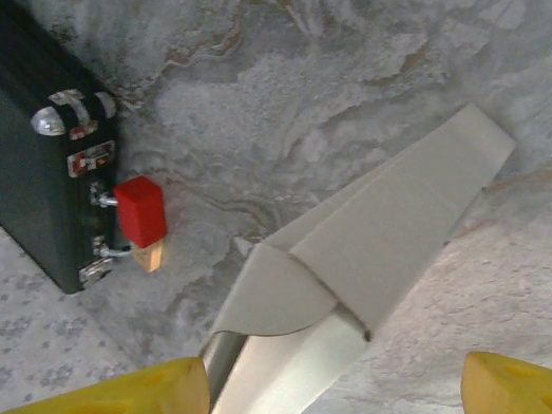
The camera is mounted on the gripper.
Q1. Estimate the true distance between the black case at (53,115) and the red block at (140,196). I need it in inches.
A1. About 4 in.

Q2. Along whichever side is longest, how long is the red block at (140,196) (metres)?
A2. About 0.06 m, I think.

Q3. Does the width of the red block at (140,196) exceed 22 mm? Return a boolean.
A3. True

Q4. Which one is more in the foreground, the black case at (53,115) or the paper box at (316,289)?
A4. The paper box is nearer the lens.

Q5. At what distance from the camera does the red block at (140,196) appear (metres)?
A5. About 0.37 m.

